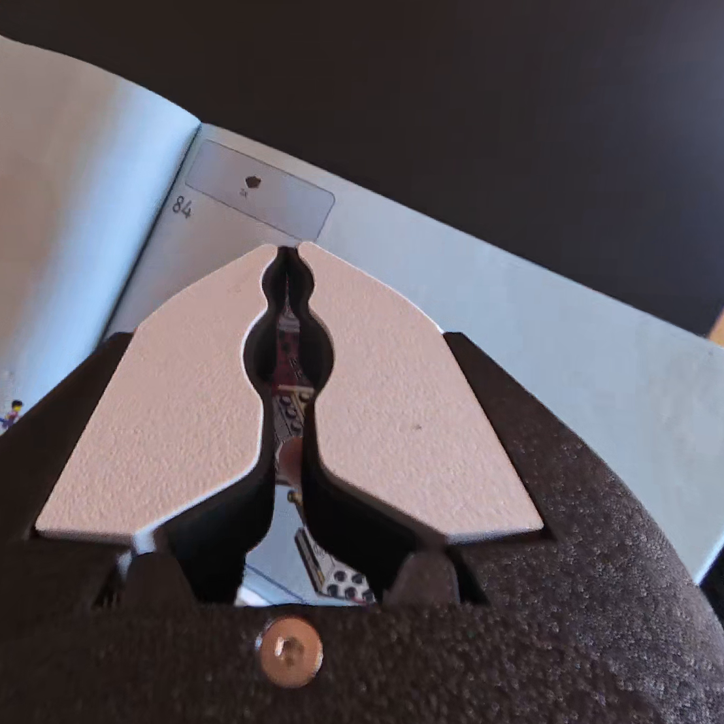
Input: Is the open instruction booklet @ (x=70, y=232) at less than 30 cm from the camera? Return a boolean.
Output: True
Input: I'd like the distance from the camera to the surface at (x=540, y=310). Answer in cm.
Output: Depth: 15.5 cm.
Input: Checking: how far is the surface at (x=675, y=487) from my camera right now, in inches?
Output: Close to 6.2 in.
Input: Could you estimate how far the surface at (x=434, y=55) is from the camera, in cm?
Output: That's 15.2 cm.
